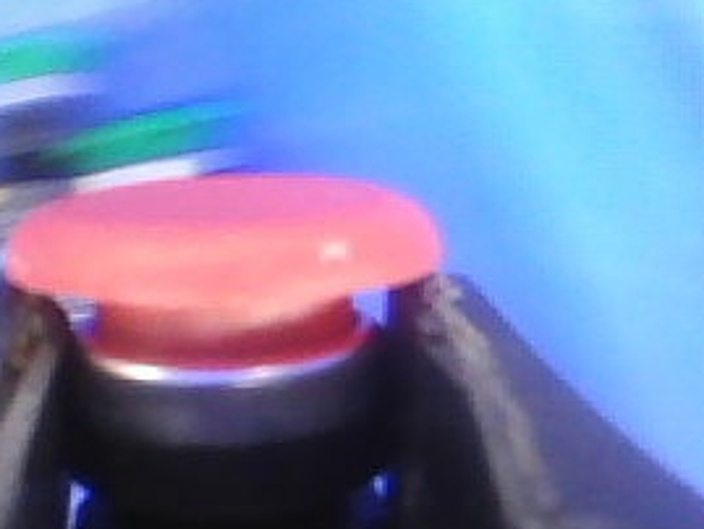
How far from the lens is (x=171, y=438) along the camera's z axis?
0.09m

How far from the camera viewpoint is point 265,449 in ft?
0.29

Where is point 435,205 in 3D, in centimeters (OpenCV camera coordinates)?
(1.8, -1.2, 27.4)

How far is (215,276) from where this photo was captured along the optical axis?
3.44 inches

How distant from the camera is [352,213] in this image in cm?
9.5

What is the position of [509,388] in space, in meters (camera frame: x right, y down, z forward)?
(0.009, 0.007, 0.082)

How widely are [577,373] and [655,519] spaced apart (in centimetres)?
18.1

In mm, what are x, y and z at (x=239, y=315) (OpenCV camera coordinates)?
(-8, 3, 88)

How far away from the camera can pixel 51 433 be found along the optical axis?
89mm

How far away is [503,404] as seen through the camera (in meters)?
0.08

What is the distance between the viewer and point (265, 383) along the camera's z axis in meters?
0.09

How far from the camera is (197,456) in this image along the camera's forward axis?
0.09 meters

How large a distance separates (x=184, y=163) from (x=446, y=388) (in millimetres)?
266

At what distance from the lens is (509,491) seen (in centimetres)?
7.3
